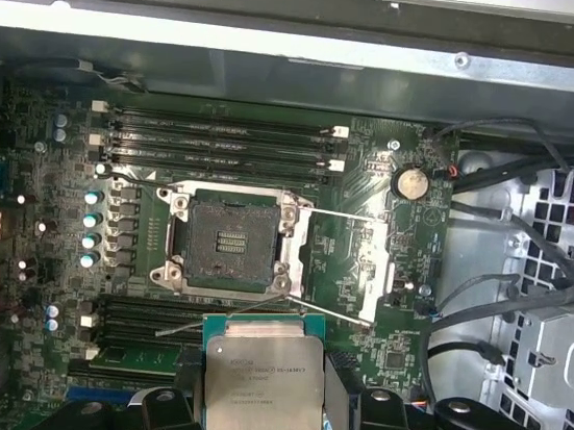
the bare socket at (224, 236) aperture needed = 9 cm
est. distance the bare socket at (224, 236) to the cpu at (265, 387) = 13 cm
